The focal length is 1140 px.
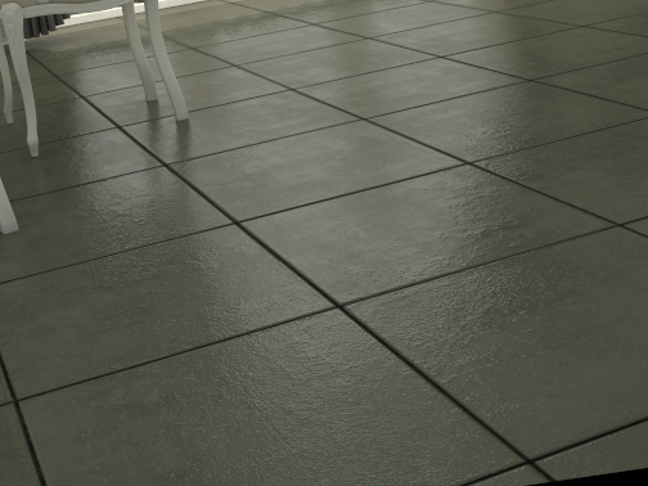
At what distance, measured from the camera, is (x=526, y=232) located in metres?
2.34

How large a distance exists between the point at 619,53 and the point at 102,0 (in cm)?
171

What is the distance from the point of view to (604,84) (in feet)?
11.1

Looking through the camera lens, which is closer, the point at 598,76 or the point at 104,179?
the point at 104,179

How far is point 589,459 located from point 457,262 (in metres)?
0.73

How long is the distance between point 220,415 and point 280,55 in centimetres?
289

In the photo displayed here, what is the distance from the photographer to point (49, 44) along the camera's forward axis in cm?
560

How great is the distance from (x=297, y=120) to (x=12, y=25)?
90cm

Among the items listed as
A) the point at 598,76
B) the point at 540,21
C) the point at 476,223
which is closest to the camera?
the point at 476,223

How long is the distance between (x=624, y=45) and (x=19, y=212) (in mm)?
2126

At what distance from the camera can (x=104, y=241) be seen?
2616 millimetres

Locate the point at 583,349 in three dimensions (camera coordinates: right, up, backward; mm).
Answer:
(404, -161, -1838)

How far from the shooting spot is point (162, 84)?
14.0ft

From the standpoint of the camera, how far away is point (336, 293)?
216 centimetres

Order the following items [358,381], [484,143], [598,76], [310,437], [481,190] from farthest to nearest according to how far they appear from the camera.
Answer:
[598,76] > [484,143] > [481,190] > [358,381] > [310,437]

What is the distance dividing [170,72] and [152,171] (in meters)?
0.61

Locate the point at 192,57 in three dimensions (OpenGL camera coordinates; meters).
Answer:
(-0.56, 0.78, -4.72)

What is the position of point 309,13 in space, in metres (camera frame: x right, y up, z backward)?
(-0.07, 1.11, -5.46)

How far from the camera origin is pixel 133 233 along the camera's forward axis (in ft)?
8.67

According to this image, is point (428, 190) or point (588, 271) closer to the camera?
point (588, 271)

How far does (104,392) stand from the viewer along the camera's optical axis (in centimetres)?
190

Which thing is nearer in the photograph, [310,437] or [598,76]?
[310,437]

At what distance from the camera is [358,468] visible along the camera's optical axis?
5.25 ft
